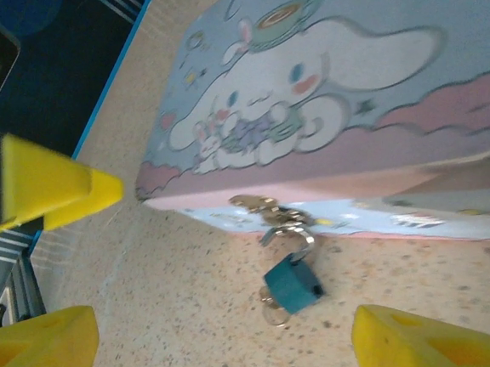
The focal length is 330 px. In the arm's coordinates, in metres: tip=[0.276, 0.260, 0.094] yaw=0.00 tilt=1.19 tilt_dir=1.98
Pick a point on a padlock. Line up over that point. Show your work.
Padlock: pixel (294, 288)
Spot straight below the gripper: (361, 351)
Gap right in the picture ≈ -0.016 m
Gap up in the picture ≈ 0.028 m
Picture right, in the arm's axes = (cos(yaw), sin(yaw)) = (cos(0.00), sin(0.00)) = (1.000, 0.000)
Picture up, in the arm's axes = (-sin(yaw), cos(yaw)) = (0.000, 1.000)
Move = gap right · picture right + gap up · picture up = -0.016 · (1.000, 0.000) + 0.028 · (0.000, 1.000) = (-0.016, 0.028) m
Goal = tip + move = (0.276, 0.260) + (-0.016, 0.028) = (0.260, 0.288) m
Distance to move = √((-0.016)² + 0.028²) = 0.032 m
Lined up to begin with (within 0.02 m)? 0.032 ≥ 0.02, so no
